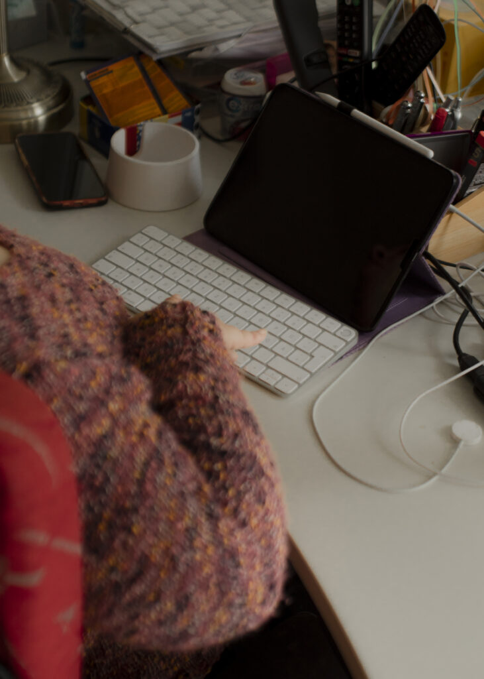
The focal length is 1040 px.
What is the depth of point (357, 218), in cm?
105.7
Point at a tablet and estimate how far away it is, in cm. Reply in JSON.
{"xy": [330, 205], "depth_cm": 107.6}
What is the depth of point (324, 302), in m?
1.074
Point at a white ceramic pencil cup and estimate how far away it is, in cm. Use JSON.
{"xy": [155, 169], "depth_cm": 117.0}
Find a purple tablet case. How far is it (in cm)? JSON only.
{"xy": [396, 310], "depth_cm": 107.9}
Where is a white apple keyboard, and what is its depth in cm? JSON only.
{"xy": [230, 303], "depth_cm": 106.3}
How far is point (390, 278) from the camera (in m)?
1.040
